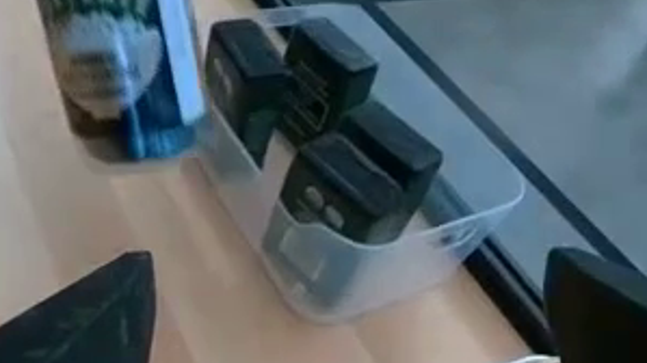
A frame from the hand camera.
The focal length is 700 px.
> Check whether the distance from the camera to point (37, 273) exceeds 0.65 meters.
nope
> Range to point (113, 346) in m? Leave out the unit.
0.083
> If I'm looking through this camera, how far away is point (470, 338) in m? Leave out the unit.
0.428
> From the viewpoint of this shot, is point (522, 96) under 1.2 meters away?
nope
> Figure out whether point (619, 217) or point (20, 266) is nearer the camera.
point (20, 266)
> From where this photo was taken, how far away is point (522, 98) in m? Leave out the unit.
2.392
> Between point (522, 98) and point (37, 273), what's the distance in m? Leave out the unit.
2.208
